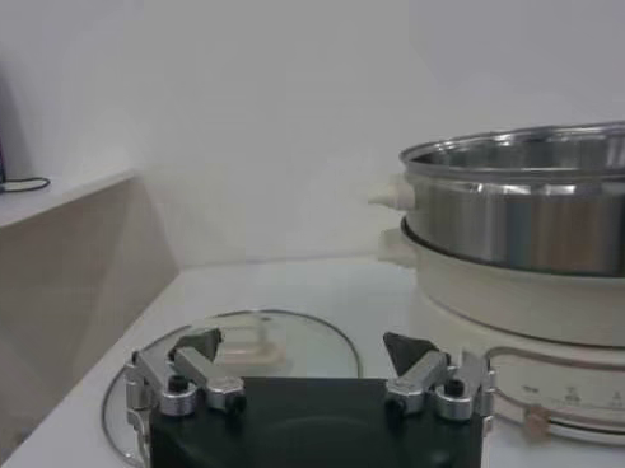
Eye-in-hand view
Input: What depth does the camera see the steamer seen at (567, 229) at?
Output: 29.4 centimeters
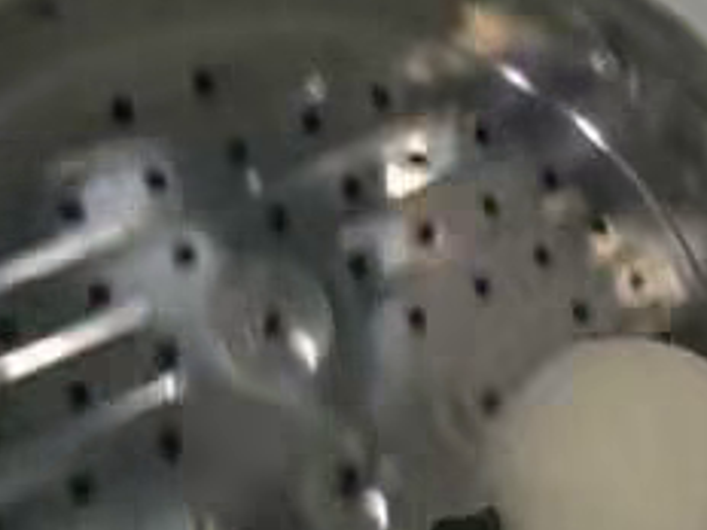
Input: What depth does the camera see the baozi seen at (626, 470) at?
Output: 21.8 centimeters
